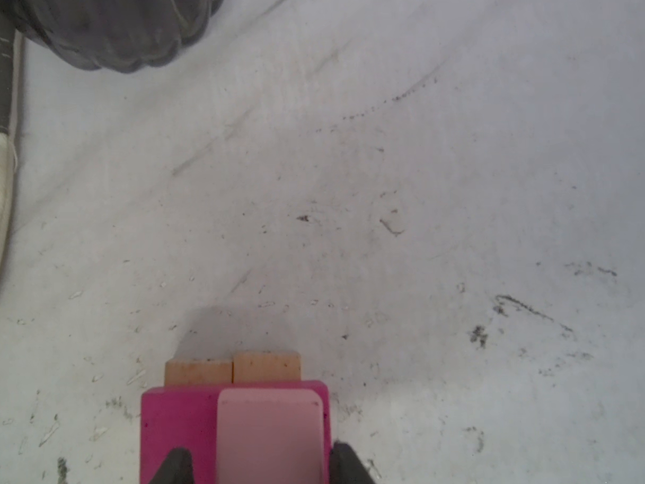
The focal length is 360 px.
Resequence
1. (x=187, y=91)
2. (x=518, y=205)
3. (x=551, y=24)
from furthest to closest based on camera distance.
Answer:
(x=551, y=24)
(x=518, y=205)
(x=187, y=91)

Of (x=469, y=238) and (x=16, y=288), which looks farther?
(x=469, y=238)

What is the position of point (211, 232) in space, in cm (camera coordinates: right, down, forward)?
(-4.7, -0.4, 14.5)

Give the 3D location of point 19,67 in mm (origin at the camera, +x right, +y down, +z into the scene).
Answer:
(-134, -73, 140)

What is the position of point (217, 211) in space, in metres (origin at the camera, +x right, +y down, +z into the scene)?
(-0.045, -0.012, 0.147)

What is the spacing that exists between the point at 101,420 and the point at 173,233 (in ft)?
0.244

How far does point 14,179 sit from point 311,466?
0.155 m

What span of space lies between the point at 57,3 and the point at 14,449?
0.508ft

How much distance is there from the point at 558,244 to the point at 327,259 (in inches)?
3.92

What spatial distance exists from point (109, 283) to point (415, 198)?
0.134m

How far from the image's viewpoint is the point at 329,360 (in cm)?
14.6

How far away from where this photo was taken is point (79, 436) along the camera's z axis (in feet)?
0.394

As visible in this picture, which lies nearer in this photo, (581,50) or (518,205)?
(518,205)

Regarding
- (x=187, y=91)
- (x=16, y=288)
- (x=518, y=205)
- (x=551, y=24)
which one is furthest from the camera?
(x=551, y=24)

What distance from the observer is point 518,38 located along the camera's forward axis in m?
0.191

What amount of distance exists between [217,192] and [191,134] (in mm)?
27

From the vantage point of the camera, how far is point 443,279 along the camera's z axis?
16.2 centimetres

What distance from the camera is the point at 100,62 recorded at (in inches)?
5.55

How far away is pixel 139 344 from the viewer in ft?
0.430

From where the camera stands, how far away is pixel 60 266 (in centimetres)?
13.0

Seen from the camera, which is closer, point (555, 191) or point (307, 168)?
point (307, 168)

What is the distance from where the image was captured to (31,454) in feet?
0.379

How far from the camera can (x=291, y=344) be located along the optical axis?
0.144m
